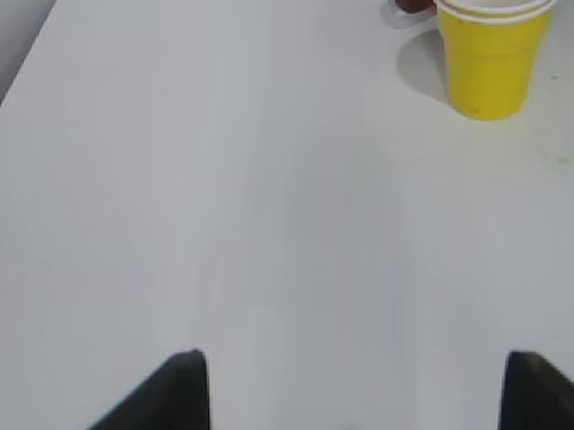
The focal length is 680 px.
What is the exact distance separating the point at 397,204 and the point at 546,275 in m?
0.09

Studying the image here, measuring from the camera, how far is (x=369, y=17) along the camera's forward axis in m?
0.50

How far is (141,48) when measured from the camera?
20.29 inches

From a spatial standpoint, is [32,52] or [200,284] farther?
[32,52]

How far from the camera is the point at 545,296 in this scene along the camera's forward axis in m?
0.32

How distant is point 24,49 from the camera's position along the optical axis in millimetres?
593

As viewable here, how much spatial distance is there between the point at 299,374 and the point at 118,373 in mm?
87

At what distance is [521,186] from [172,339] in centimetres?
20.1

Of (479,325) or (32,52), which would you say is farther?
(32,52)

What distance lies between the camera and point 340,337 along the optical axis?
0.32 m

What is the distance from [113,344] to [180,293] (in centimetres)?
4.0

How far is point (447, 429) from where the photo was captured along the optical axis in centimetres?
28.5

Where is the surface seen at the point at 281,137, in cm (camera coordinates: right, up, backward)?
(-0.3, 4.8, -42.5)

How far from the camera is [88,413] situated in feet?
1.05

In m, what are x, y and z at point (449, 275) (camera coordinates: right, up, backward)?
(0.080, -0.030, -0.336)

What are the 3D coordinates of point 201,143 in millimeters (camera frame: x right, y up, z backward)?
(-53, 45, -434)

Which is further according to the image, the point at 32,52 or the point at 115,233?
the point at 32,52

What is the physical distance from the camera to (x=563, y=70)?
42.7cm

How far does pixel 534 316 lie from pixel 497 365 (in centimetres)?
3.2

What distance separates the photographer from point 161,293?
0.36 metres

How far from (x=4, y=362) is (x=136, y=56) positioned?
0.25 metres
